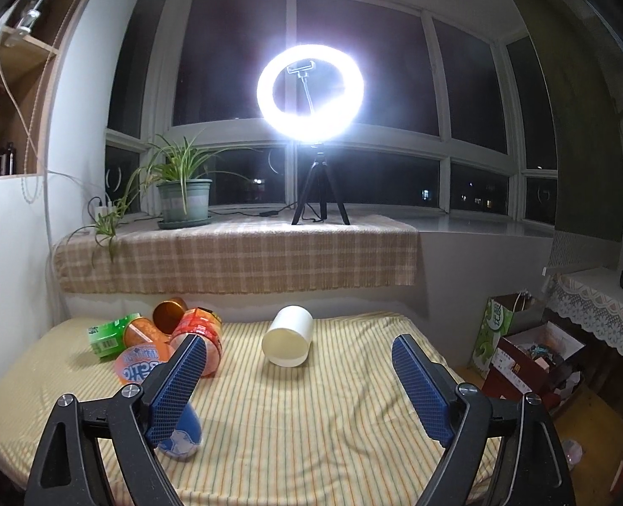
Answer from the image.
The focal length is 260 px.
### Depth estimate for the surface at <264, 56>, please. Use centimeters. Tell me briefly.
About 104.3 centimetres.

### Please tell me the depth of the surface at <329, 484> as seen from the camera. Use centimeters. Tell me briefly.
It's 17.7 centimetres away.

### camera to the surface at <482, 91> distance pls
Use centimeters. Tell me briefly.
Depth: 120.3 centimetres.

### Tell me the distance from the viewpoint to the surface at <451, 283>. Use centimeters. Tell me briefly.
59.5 centimetres, roughly.

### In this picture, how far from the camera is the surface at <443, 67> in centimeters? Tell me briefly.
It's 113.1 centimetres away.

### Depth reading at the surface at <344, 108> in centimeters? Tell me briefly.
The surface at <344, 108> sits about 52.5 centimetres away.

